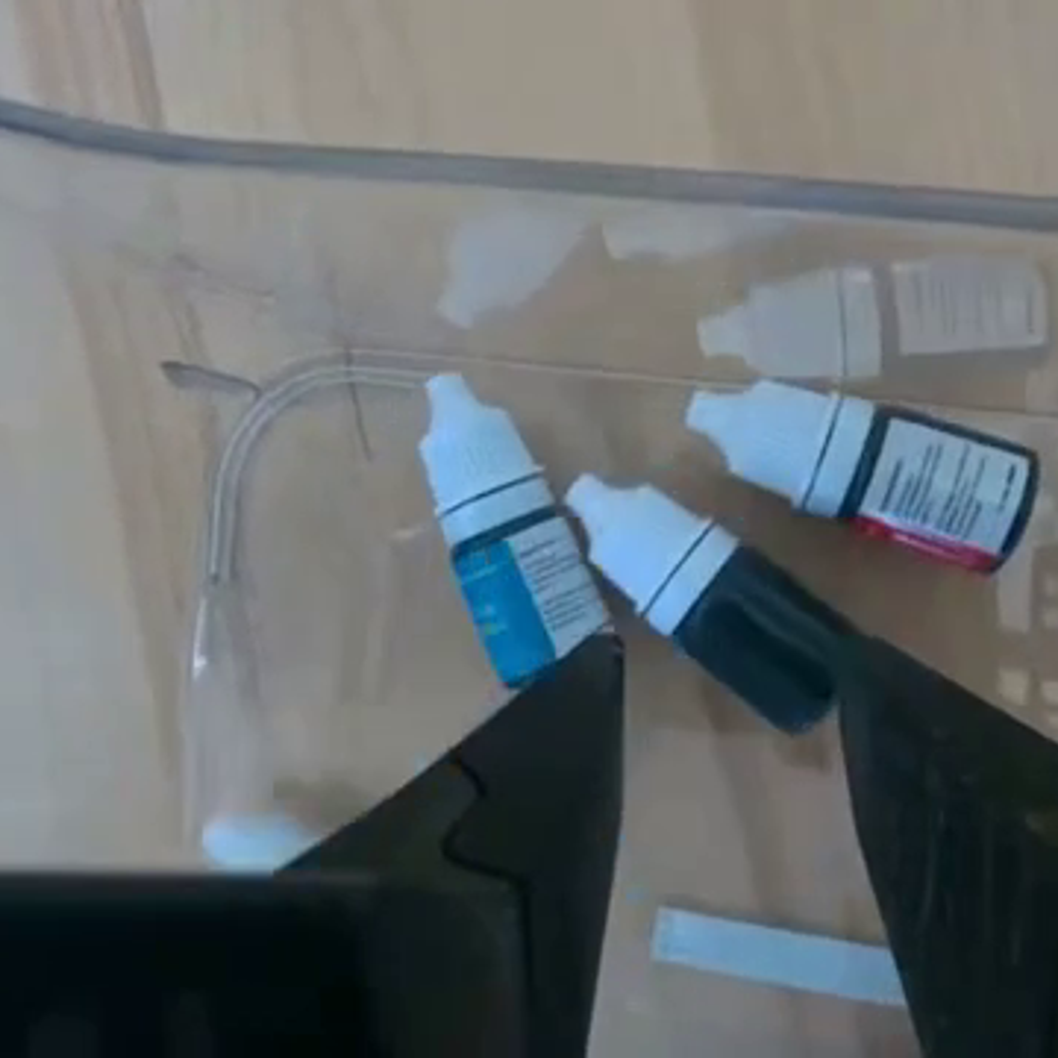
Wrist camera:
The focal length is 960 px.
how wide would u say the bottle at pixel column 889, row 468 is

0.6 inches

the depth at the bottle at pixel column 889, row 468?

4.9 inches

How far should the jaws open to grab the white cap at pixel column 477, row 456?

0.5 inches

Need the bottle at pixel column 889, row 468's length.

1.9 inches

